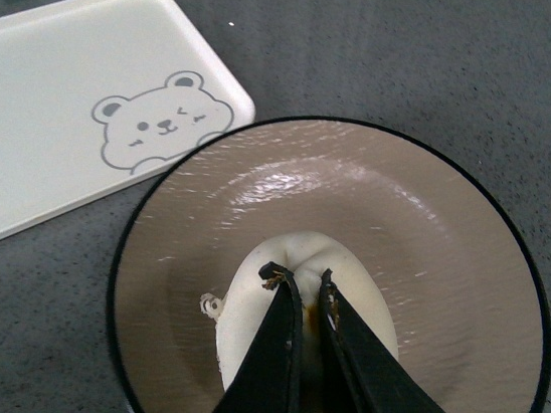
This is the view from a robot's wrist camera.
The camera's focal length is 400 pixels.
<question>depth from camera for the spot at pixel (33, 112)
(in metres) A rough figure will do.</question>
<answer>About 0.35m</answer>
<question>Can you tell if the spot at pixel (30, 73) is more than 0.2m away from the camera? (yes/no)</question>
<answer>Yes</answer>
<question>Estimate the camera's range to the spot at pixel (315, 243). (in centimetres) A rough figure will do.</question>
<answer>About 11cm</answer>
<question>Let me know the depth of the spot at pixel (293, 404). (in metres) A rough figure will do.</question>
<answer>About 0.06m</answer>
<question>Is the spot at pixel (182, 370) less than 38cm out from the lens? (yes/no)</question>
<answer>Yes</answer>
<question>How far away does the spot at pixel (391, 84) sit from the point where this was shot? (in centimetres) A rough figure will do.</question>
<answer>About 37cm</answer>
